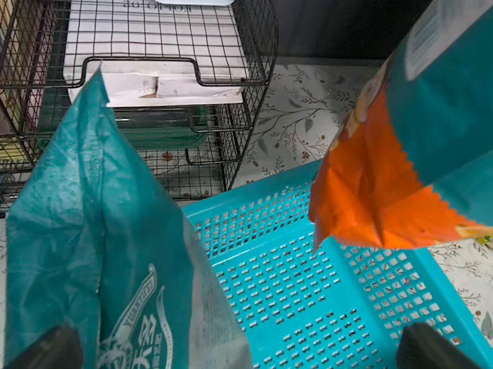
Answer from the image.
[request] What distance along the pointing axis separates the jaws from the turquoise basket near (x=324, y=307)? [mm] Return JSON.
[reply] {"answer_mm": 223}
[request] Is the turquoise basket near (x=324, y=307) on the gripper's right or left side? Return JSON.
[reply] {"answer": "right"}
